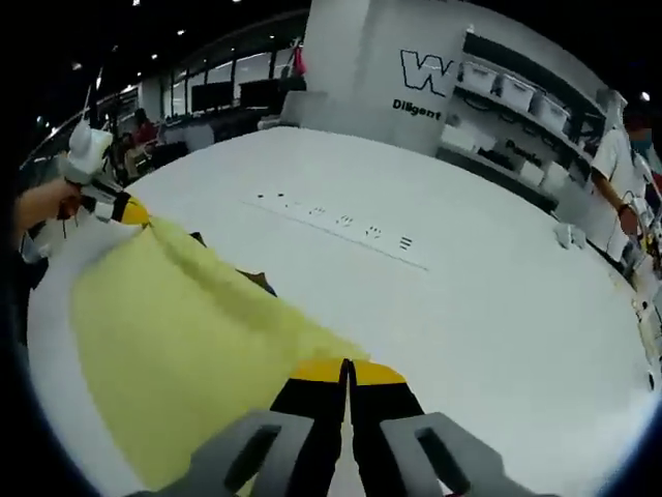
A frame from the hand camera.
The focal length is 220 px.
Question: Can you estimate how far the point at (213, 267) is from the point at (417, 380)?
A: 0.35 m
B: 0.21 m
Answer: B: 0.21 m

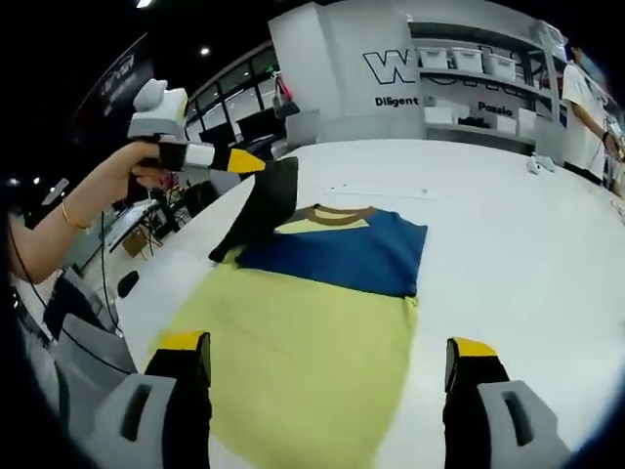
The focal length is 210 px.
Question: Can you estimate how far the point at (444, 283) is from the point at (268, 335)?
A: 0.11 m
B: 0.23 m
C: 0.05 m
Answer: B: 0.23 m

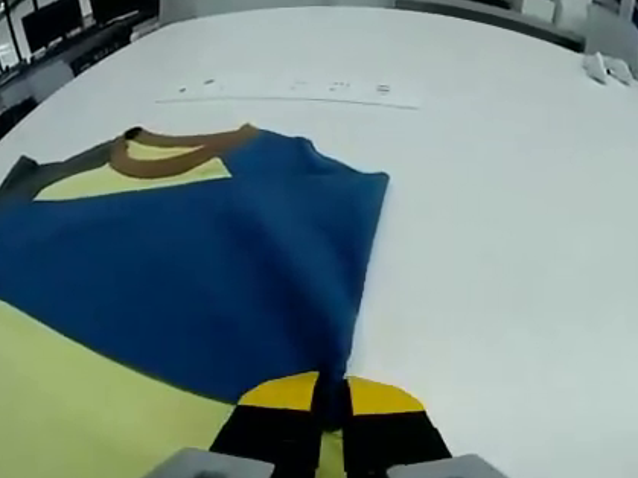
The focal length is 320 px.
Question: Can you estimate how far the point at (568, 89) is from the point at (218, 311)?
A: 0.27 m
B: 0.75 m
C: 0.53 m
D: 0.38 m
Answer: C: 0.53 m

